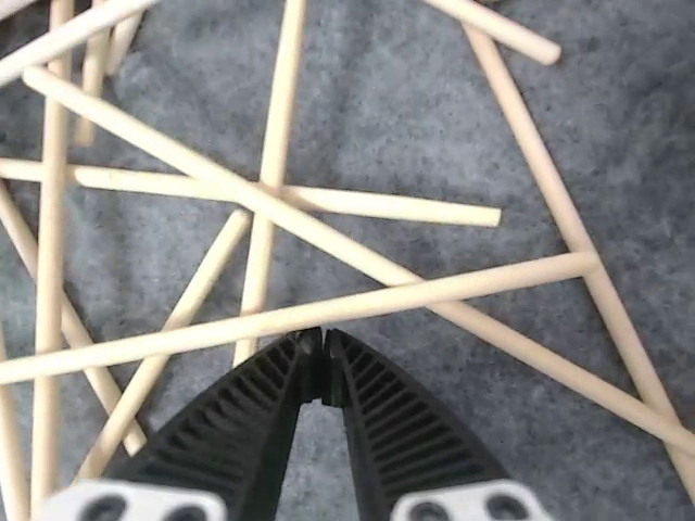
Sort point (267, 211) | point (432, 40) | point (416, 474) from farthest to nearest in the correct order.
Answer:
point (432, 40)
point (267, 211)
point (416, 474)

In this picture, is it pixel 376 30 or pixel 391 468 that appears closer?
pixel 391 468

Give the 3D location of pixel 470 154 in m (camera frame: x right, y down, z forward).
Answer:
(0.032, -0.031, 0.141)

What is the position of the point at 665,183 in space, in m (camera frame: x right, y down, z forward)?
(0.084, -0.021, 0.135)

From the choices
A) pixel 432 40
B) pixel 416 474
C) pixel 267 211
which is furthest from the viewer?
pixel 432 40

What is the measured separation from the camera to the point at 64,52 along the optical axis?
0.471 feet

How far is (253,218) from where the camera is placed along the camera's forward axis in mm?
142

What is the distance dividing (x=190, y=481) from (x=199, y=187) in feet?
0.270

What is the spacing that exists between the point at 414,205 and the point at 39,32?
136 mm

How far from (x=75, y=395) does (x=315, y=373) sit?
77mm

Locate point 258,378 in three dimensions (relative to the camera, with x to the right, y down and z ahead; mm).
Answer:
(-21, 25, 105)

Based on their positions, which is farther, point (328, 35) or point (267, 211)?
point (328, 35)

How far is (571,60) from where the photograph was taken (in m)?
0.141

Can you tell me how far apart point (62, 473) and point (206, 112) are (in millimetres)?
114

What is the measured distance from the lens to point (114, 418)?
0.133 metres

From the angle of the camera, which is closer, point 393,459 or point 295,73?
point 393,459

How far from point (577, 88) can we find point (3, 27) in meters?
0.184

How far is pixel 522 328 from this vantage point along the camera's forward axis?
0.134 metres

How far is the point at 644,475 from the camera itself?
0.127 metres

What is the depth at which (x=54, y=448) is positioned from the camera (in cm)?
13.5

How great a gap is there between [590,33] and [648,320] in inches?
3.27

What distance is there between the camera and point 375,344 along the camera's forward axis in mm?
138

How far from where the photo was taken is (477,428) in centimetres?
13.3
